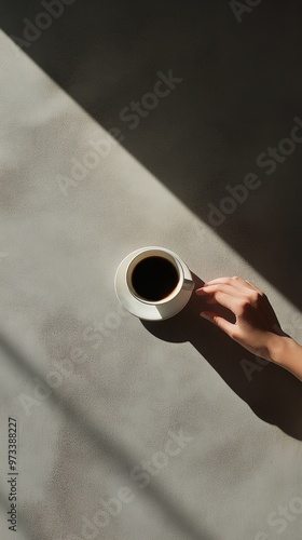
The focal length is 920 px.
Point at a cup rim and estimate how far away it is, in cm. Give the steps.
Position in the image: (168, 258)
Edge pixels: (155, 247), (158, 305)
Size in the image = sqrt((158 - 155)**2 + (305 - 247)**2) = 58 px
Actual size ~ 9.0 cm
Depth = focal length * actual size / size in the image = 920 * 9.0 / 58 = 142.8 cm
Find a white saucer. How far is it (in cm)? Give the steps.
Position in the image: (139, 305)
Edge pixels: (114, 283), (184, 305)
Size in the image = sqrt((184 - 114)**2 + (305 - 283)**2) = 73 px
Actual size ~ 11.5 cm
Depth = focal length * actual size / size in the image = 920 * 11.5 / 73 = 144.9 cm
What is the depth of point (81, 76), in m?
1.534
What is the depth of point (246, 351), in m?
1.496
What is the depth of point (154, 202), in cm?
151.8
